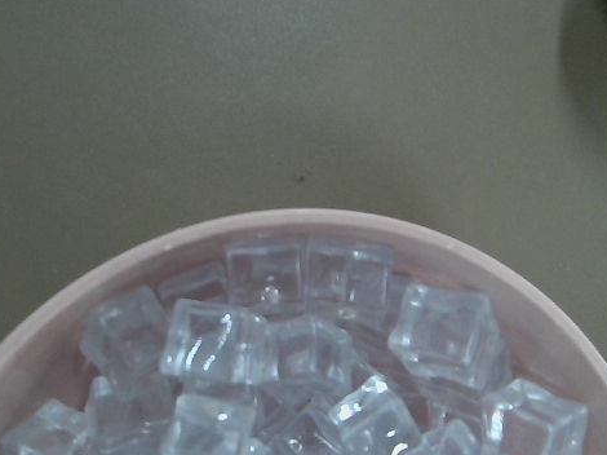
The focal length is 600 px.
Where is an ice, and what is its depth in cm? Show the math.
Location: (535, 428)
Opposite edges: (486, 438), (583, 438)
Span in pixels = 583 - 486 = 97 px
True span ≈ 2.8 cm
Distance = focal length · true span / span in pixels = 600 · 2.8 / 97 = 17.3 cm
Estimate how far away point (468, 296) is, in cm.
17.9
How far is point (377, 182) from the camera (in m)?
0.253
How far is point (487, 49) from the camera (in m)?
0.260
